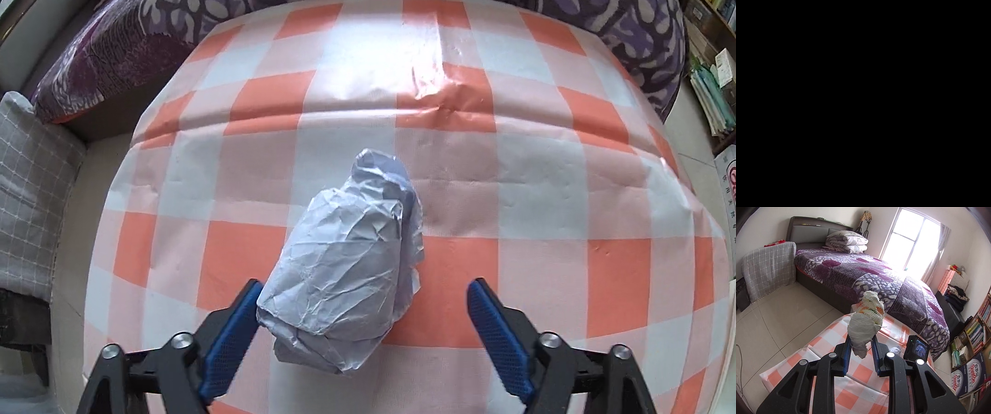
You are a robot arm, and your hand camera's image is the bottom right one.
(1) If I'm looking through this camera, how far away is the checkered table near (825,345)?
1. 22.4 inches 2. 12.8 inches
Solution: 2. 12.8 inches
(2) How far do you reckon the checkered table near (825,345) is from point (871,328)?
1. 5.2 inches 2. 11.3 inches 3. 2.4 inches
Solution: 2. 11.3 inches
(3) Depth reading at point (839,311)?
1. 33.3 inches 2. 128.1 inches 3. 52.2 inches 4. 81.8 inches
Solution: 1. 33.3 inches
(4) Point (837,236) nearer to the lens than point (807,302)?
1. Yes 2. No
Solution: 2. No
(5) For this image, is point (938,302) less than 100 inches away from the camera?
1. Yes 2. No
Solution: 1. Yes
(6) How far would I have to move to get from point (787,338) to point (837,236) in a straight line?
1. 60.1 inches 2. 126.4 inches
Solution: 1. 60.1 inches
